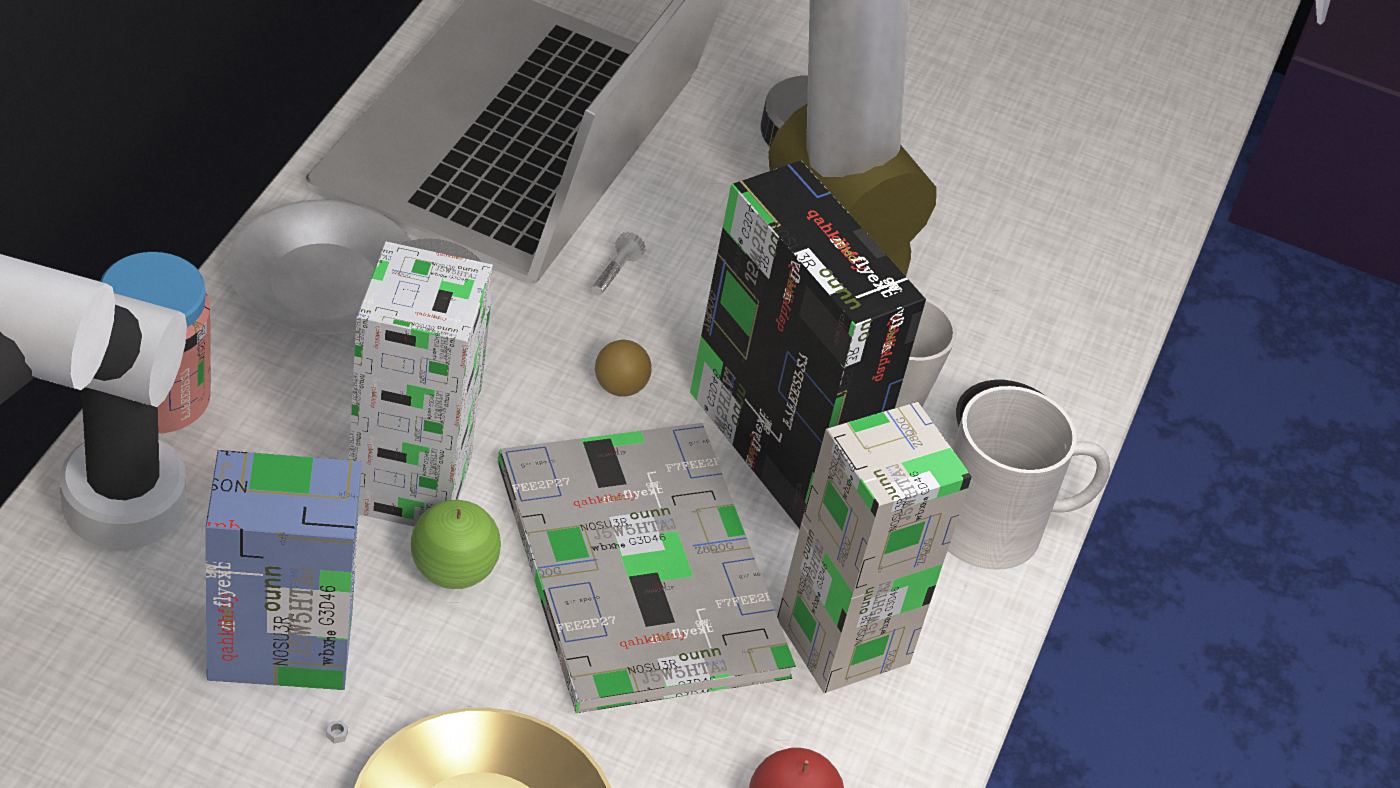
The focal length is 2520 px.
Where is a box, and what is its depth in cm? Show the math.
Pixel: (871, 545)
Opposite edges: (800, 529), (941, 566)
Apparent size = sqrt((941 - 800)^2 + (566 - 529)^2) = 146 px
True size: about 9.7 cm
Depth = focal length * true size / apparent size = 2520 * 9.7 / 146 = 167.4 cm
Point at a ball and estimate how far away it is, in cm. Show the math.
Pixel: (623, 368)
Opposite edges: (595, 368), (651, 368)
Apparent size = 651 - 595 = 56 px
True size: about 4.2 cm
Depth = focal length * true size / apparent size = 2520 * 4.2 / 56 = 189.0 cm
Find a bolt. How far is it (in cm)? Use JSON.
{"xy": [626, 252], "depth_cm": 198.7}
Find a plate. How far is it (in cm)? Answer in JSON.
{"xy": [310, 263], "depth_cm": 194.9}
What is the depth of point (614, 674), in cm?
170.9
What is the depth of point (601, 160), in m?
1.953
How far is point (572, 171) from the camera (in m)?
1.869
